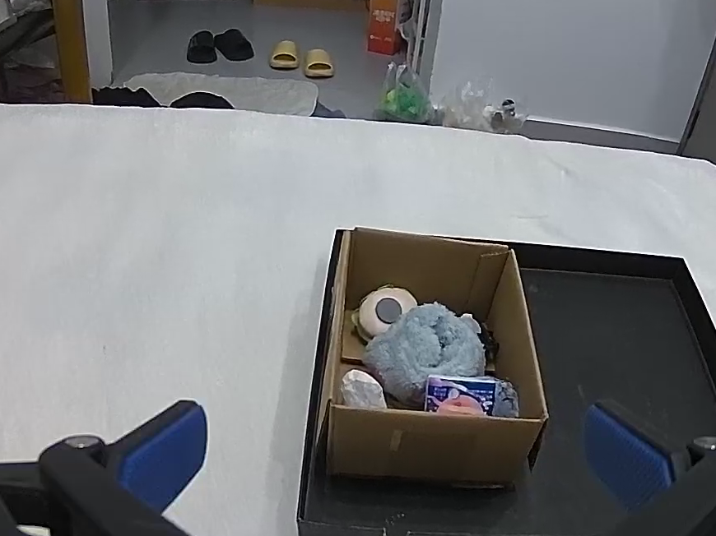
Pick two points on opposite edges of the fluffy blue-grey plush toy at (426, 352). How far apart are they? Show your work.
Actual span ≈ 9.4 cm
Endpoints: (377, 377), (478, 326)
Apparent span = √((478 - 377)² + (377 - 326)²) = 113 px
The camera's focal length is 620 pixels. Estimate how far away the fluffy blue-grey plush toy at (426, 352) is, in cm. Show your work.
Distance = focal length · actual span / apparent span = 620 · 9.4 / 113 = 51.6 cm
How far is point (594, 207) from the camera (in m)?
0.804
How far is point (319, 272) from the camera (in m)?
0.647
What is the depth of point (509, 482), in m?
0.439
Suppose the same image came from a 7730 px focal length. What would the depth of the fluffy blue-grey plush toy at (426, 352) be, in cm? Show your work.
Distance = focal length · actual span / apparent span = 7730 · 9.4 / 113 = 643.0 cm
